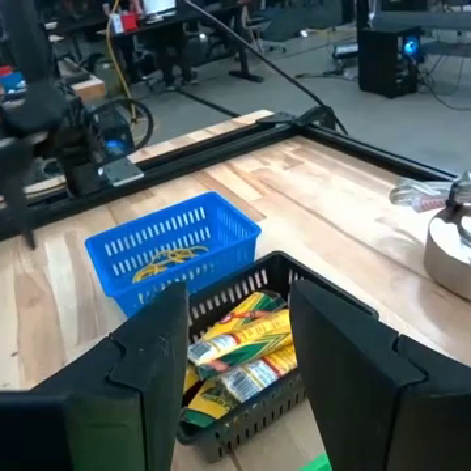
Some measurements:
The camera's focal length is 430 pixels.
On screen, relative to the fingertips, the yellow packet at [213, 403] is lower.
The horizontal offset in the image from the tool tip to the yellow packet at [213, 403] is 0.6 centimeters to the left.
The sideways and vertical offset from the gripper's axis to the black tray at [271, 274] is 4.5 centimeters to the right and 10.6 centimeters down.
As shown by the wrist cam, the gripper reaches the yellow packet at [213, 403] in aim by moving down.
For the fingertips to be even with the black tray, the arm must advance 23.6 centimeters.
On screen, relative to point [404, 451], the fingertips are higher.
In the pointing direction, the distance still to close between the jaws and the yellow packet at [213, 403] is 13.6 centimeters.
